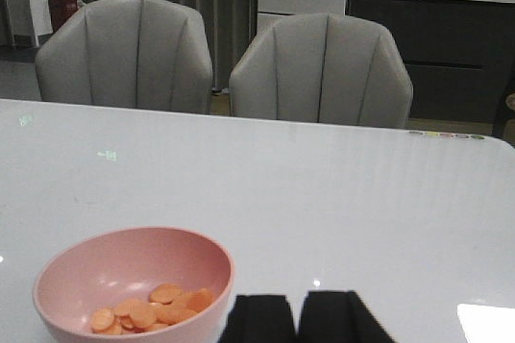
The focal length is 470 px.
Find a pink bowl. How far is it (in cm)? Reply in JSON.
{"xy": [113, 267], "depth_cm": 37.8}
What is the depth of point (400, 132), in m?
0.875
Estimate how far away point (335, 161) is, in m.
0.724
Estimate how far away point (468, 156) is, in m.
0.778
